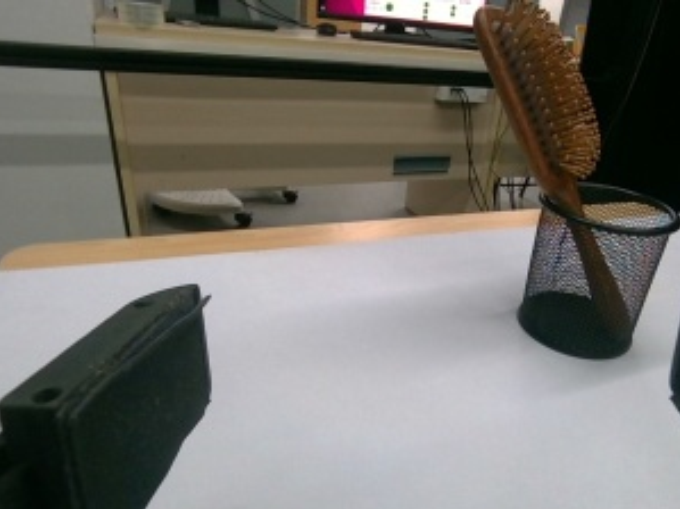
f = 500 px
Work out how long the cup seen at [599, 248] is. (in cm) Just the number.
12.6
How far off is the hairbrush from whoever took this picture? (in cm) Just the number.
29.5
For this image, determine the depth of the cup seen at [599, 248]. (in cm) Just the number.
30.1
